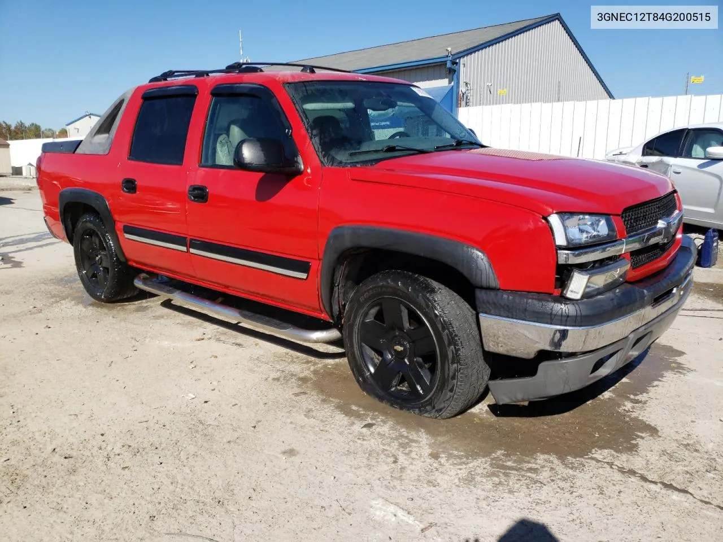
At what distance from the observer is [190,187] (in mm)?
4090

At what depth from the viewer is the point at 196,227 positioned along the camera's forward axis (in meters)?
4.12

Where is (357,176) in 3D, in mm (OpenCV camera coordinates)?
(-23, -509, 3223)

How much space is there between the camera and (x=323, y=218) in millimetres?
3342

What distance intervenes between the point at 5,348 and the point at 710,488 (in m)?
4.67

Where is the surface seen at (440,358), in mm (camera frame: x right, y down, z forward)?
(402, 442, 3033)

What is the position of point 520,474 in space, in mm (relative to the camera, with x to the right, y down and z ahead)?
(735, 942, 2771)

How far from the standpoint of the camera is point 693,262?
3.51m

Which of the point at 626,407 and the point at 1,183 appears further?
the point at 1,183

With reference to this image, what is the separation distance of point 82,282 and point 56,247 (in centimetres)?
363

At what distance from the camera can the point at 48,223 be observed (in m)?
5.99

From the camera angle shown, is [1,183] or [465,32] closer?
[465,32]

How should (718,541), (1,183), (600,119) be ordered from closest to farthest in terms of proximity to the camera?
(718,541) → (600,119) → (1,183)

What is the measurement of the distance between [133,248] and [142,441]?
2179 mm

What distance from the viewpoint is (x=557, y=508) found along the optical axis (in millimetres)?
2506

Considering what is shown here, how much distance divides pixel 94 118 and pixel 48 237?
101 ft

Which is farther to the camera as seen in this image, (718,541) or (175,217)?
(175,217)

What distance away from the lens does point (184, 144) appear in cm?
423

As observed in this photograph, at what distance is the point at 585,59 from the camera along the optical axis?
2405 centimetres

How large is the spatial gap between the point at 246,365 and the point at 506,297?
2.11 m

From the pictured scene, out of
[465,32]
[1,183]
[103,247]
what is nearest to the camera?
[103,247]

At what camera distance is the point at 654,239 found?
3.04m

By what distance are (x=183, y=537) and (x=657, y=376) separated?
3.05 meters
